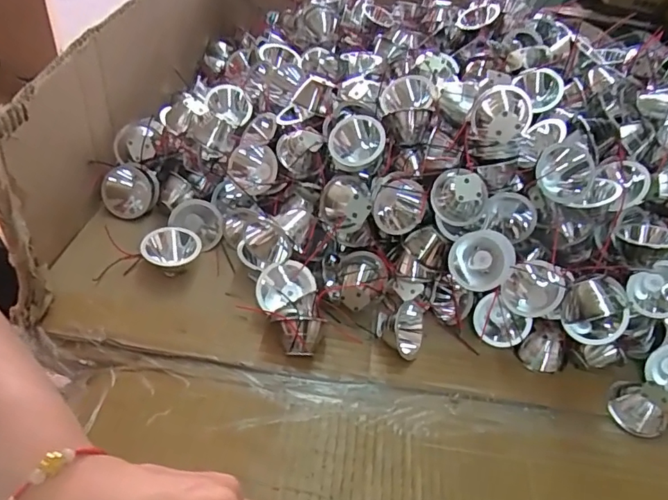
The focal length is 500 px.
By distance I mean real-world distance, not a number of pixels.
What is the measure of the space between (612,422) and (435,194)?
208 mm

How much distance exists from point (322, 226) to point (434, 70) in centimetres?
16.1

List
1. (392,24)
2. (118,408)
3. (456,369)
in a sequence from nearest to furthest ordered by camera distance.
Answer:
(118,408) < (456,369) < (392,24)

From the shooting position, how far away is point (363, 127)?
38.6 centimetres

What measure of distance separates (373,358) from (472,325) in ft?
0.28

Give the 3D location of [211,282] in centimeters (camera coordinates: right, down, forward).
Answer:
(-9.7, 2.7, 39.9)

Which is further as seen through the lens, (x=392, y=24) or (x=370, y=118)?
(x=392, y=24)

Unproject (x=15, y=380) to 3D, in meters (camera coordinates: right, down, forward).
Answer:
(-0.148, 0.061, 0.234)

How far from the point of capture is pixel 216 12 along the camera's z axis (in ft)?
2.12

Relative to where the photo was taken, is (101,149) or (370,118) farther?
(101,149)

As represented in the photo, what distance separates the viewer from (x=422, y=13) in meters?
0.53

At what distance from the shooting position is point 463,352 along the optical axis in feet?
1.25

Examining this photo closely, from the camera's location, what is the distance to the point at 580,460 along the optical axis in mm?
326

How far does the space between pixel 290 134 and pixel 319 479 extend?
274mm

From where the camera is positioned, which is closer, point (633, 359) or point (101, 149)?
point (633, 359)

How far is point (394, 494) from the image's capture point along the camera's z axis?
0.985ft

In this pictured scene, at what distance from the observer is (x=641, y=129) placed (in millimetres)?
374

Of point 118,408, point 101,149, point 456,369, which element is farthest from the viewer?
point 101,149

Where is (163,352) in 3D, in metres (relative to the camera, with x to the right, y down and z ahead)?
(-0.119, 0.072, 0.349)

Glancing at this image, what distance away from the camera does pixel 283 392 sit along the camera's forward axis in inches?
13.55

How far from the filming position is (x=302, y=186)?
1.386 ft

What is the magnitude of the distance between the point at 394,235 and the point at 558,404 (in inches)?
6.85

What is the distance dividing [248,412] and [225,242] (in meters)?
0.15
